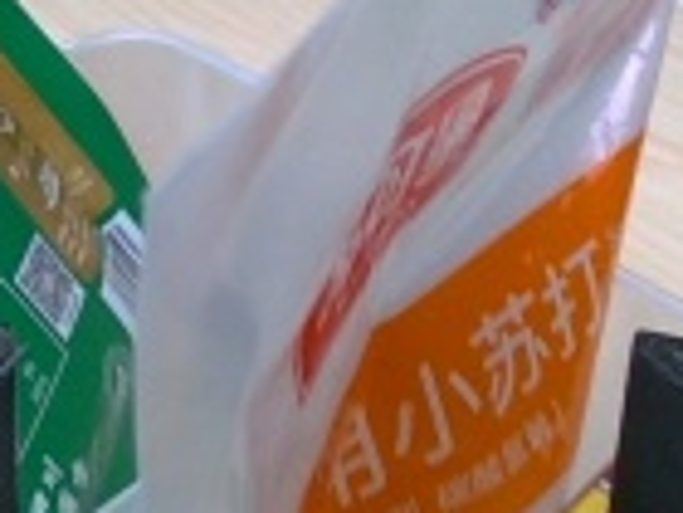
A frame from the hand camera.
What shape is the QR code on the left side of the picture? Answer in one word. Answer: Square
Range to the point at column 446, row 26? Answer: 11.9 centimeters
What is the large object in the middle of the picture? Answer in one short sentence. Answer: It is a plastic bag of baking soda with Chinese writing on it.
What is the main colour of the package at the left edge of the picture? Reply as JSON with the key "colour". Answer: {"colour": "green"}
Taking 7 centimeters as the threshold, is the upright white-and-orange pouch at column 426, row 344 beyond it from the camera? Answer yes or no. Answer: Yes
